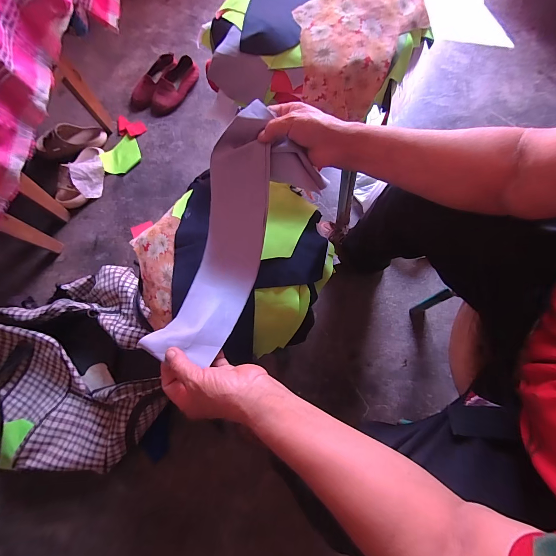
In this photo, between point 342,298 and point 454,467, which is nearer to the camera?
point 454,467

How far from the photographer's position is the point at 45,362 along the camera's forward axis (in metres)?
0.703

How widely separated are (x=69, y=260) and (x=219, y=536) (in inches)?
31.24

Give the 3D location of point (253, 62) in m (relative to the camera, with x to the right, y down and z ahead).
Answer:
(-0.037, -0.327, 0.442)

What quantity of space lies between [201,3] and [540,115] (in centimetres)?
129.8

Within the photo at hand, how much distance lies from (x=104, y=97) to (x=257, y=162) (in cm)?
99.0

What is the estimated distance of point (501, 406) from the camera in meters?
0.323

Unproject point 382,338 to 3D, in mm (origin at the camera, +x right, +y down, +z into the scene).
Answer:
(265, 155, 743)

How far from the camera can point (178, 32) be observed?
1125 millimetres

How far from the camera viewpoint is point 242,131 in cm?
38.6

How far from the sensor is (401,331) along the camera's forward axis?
748 mm

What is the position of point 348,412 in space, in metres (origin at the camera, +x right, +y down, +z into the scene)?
(0.164, 0.313, 0.683)

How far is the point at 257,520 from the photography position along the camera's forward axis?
63.0cm

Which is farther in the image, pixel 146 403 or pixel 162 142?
pixel 162 142

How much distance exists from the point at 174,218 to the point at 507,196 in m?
0.477

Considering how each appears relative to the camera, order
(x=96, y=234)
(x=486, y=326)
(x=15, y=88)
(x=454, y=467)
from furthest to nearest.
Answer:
(x=96, y=234), (x=15, y=88), (x=486, y=326), (x=454, y=467)

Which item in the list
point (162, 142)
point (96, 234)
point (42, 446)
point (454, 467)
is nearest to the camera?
point (454, 467)

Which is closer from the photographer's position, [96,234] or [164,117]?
[96,234]

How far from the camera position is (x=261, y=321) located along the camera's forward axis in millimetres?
480

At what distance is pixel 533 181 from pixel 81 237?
39.85 inches

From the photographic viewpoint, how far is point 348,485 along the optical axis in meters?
0.245

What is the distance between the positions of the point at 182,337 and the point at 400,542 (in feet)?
0.880

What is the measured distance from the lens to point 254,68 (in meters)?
0.445
